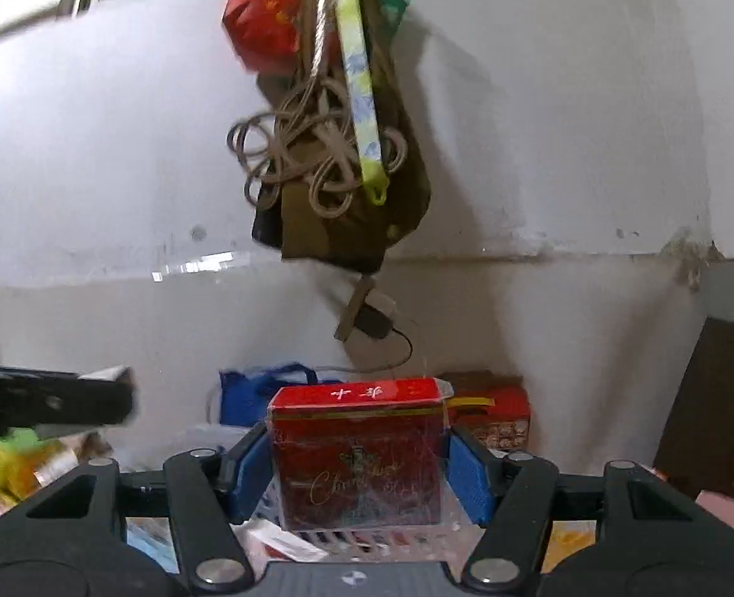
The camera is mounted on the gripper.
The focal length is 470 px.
Distance from the point at (279,427) to the point at (714,512) (inches)? 30.6 in
Distance of the point at (228,84) from the lens (inches)? 35.1 in
Estimate how far from the lens the point at (714,512) is. I need it in inches. 21.2 in
Which has the lower depth value, the point at (587,281) or the point at (401,519)? the point at (401,519)
